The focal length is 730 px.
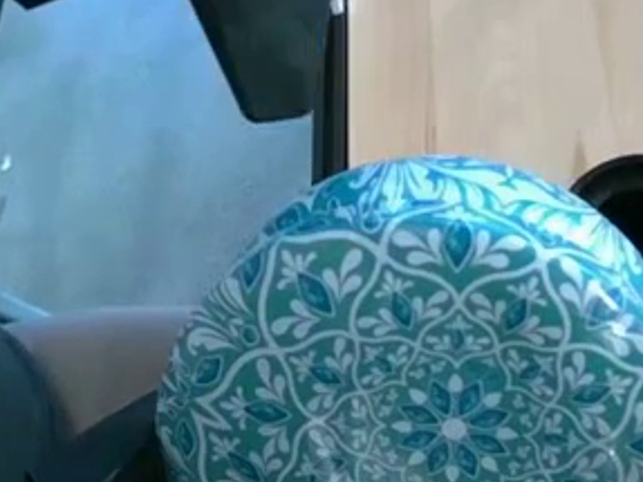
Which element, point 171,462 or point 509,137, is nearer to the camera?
point 171,462

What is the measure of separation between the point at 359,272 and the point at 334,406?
16mm

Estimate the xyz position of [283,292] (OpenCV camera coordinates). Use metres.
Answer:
(-0.004, 0.006, 0.078)

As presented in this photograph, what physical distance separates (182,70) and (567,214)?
1.798 metres

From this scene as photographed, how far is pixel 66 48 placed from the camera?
205.3 centimetres

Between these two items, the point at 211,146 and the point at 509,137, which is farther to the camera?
the point at 211,146

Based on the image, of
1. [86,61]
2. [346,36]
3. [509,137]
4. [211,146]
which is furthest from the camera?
[86,61]

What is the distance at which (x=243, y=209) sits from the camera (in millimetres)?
1535

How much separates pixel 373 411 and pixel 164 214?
159.1 cm

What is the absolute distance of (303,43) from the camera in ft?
0.405

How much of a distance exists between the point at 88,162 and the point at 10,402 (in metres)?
1.317

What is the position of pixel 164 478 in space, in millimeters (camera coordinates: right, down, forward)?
(-18, 28, 86)

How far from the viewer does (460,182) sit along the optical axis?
7.9cm

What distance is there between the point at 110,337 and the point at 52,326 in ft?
0.255

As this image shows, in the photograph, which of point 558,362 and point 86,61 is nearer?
point 558,362

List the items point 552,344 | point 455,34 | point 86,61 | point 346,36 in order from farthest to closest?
point 86,61 → point 346,36 → point 455,34 → point 552,344

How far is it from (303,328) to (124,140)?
179.2 centimetres

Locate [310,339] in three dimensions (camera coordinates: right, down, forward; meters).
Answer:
(-0.001, 0.011, 0.078)

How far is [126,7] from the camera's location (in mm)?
1997

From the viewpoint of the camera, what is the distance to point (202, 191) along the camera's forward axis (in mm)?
1606

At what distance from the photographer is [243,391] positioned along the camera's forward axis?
0.269 ft

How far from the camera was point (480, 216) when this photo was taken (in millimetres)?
74

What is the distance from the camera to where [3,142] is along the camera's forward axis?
6.577ft
